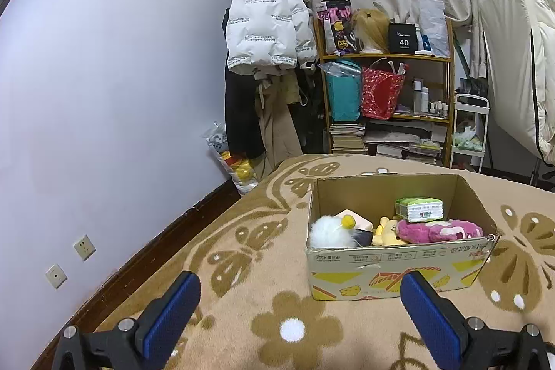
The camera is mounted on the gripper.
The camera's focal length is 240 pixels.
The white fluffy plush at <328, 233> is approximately 4.7 cm in width.
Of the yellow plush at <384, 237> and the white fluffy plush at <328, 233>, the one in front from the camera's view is the white fluffy plush.
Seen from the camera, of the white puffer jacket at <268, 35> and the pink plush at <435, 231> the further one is the white puffer jacket.
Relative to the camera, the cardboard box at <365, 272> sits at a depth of 25.7 cm.
